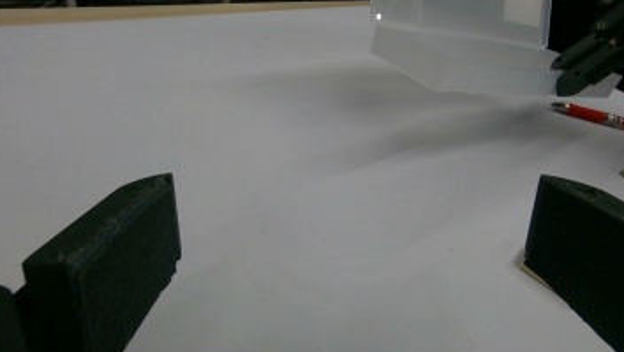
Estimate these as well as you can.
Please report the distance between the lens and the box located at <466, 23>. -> 306 mm
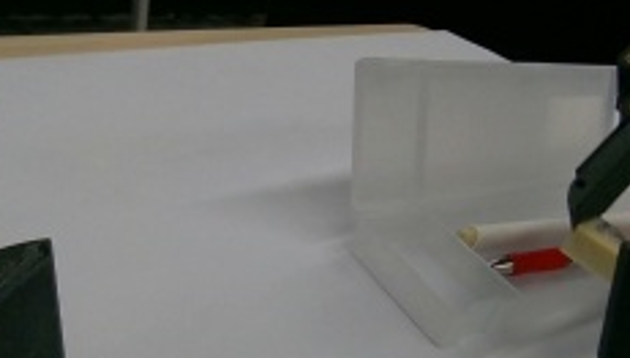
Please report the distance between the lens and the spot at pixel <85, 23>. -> 2287 mm
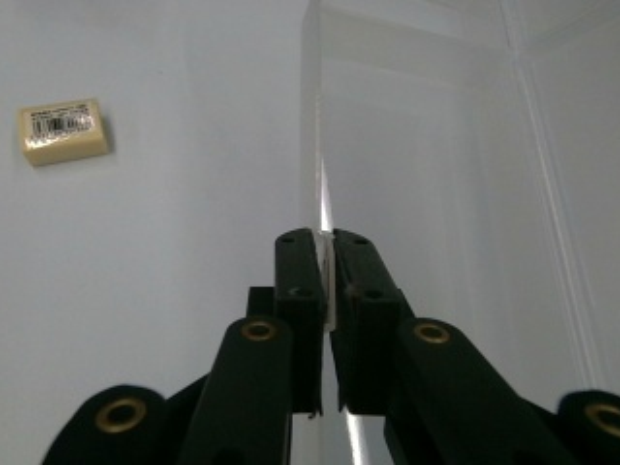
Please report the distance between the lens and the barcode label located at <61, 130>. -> 169 mm
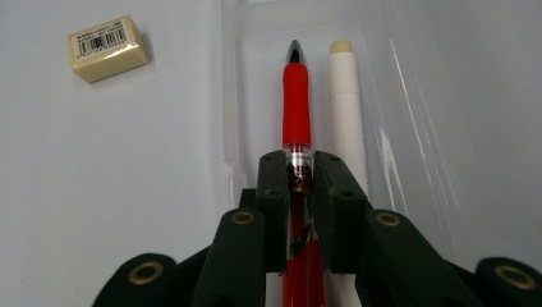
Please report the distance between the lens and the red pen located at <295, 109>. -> 97 mm
